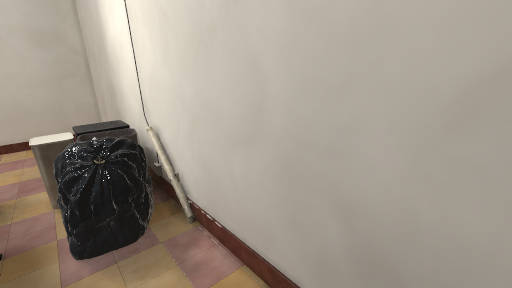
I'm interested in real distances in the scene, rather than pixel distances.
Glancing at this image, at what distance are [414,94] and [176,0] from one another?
1.017m

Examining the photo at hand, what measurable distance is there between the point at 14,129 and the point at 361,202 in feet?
12.557

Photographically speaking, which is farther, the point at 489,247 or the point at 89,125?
the point at 89,125

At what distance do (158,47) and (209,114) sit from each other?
57.2 cm

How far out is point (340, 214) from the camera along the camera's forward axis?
0.632 meters

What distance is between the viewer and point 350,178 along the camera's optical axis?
0.587m

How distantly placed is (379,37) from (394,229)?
398mm

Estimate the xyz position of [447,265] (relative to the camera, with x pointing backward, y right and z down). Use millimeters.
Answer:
(-467, 363, 230)

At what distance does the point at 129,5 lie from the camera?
4.991ft

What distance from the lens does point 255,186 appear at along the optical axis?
0.898 m

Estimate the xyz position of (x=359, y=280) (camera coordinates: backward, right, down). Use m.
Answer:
(-0.631, 0.265, 0.350)

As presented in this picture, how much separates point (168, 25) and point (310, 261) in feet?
3.815

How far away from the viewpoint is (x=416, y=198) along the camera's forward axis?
1.586ft

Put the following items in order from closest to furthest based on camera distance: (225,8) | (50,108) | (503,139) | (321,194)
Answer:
1. (503,139)
2. (321,194)
3. (225,8)
4. (50,108)

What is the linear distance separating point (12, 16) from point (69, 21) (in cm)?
50.5

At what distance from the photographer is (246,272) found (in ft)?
3.362

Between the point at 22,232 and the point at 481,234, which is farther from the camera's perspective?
the point at 22,232

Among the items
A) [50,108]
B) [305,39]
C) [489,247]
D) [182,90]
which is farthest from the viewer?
[50,108]

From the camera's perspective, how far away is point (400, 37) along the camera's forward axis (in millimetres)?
446

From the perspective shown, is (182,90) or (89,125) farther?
(89,125)

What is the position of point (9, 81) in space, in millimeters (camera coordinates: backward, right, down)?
(-2761, -2766, -701)

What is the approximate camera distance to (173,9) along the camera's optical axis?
3.577 ft

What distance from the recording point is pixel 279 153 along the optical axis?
76.0cm
